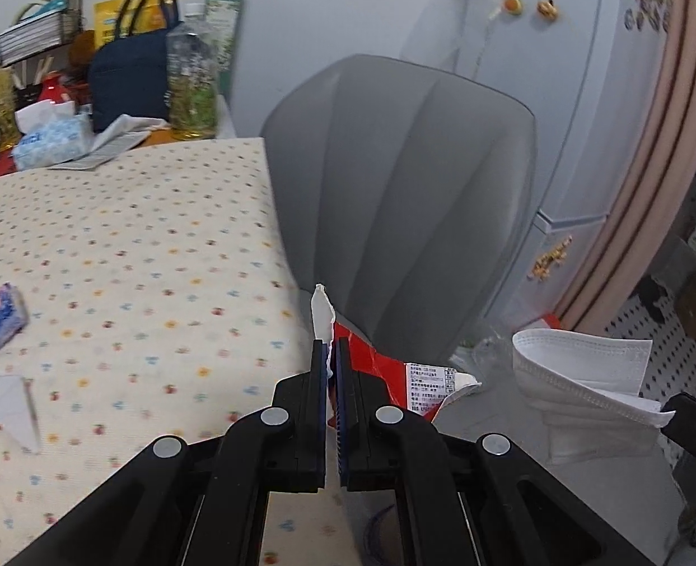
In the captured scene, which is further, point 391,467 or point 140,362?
point 140,362

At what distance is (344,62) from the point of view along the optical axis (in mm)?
534

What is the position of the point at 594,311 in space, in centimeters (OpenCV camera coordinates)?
(96.0, 12.4, 108.4)

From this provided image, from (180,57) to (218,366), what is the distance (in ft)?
1.535

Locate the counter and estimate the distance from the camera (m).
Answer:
(148,240), 0.292 m

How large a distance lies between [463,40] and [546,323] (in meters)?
1.075

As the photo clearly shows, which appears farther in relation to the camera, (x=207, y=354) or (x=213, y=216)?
(x=213, y=216)

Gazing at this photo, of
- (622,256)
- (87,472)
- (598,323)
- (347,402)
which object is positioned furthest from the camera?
(598,323)

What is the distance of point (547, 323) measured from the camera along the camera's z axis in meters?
1.212

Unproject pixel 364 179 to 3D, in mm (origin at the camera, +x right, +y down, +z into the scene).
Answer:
(28, -172, 555)

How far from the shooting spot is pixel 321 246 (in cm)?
64.5

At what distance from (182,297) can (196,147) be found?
30.4cm

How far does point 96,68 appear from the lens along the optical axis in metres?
0.403

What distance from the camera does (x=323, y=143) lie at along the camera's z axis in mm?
562

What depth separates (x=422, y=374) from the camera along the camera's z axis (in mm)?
160

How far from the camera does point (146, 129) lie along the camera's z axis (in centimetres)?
49.9

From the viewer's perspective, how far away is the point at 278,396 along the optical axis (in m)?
0.092

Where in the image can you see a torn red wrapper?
(385, 369)

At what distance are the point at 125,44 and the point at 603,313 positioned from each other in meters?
1.615
